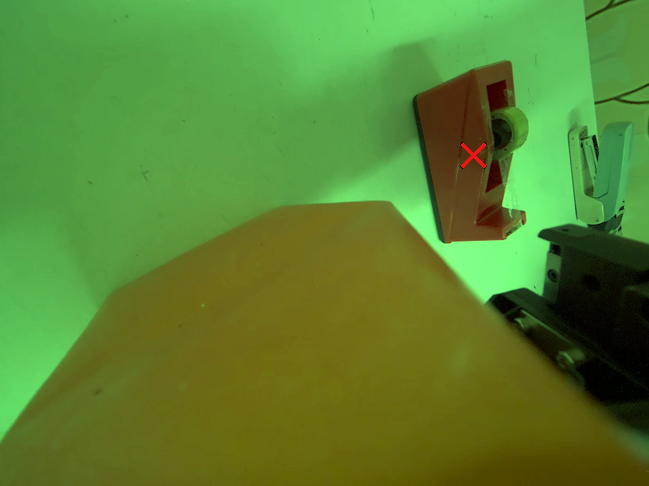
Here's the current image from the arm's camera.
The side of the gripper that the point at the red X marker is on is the right.
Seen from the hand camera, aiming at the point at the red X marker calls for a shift up.
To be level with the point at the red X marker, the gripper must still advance 19.0 centimetres.
